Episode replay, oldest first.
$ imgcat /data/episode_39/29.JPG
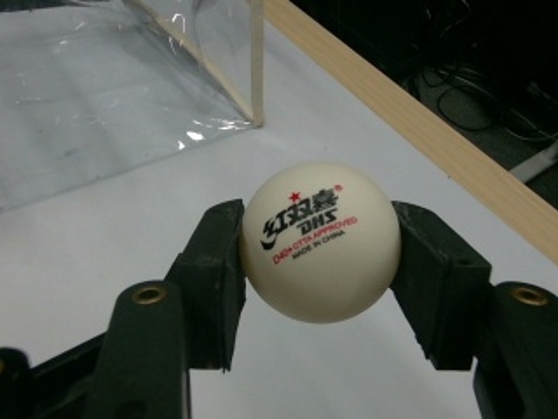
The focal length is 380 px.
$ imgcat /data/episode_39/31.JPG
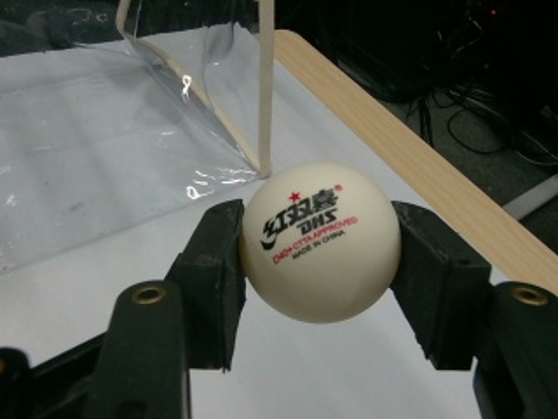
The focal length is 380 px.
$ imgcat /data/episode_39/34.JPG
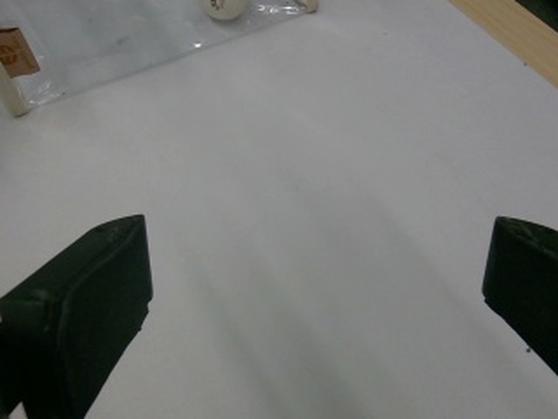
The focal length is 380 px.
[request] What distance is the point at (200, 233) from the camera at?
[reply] 22.4 centimeters, roughly.
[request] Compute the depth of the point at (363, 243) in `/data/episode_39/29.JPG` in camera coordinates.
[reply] Depth: 8.3 centimeters.
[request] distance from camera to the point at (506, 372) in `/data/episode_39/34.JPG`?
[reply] Approximately 19.8 centimeters.
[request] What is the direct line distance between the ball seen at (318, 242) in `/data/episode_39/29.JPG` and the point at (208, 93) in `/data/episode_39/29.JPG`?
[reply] About 32.8 centimeters.
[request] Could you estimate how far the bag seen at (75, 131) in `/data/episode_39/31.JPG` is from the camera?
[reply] 35.3 centimeters or so.
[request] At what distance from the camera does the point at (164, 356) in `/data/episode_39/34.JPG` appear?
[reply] Somewhere near 19.2 centimeters.
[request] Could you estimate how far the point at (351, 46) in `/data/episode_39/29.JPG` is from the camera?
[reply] About 164.5 centimeters from the camera.
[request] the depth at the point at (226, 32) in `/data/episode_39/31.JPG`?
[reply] Roughly 31.1 centimeters.
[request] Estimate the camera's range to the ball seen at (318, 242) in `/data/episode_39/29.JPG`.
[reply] Around 8.3 centimeters.
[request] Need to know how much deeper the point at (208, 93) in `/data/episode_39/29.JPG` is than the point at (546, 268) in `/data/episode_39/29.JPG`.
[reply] Looks like 7.6 centimeters.
